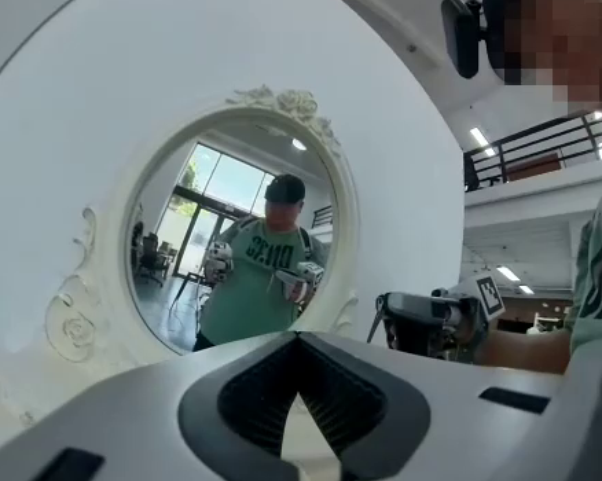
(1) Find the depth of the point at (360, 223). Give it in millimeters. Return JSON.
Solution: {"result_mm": 520}
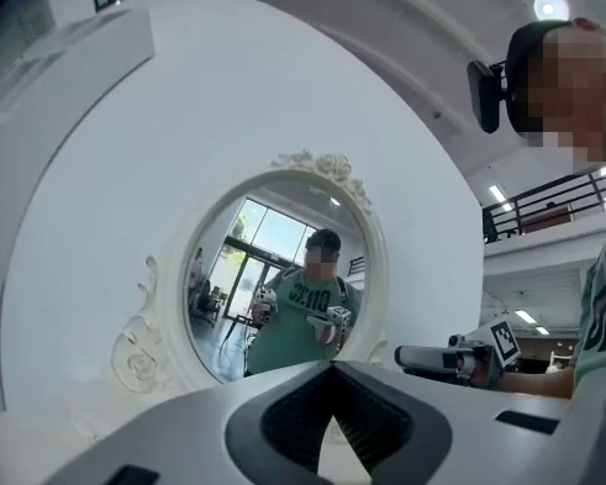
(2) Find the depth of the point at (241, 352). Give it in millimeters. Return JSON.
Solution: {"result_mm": 400}
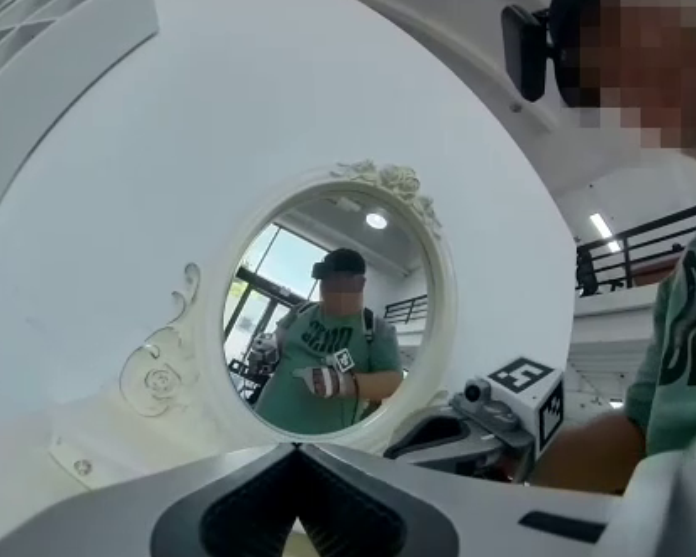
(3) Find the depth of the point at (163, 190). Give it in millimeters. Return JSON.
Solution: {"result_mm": 443}
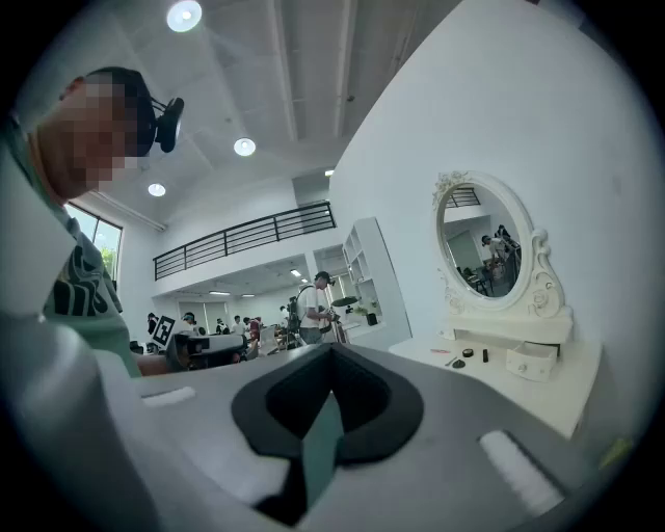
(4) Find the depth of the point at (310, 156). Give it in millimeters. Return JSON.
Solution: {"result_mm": 4448}
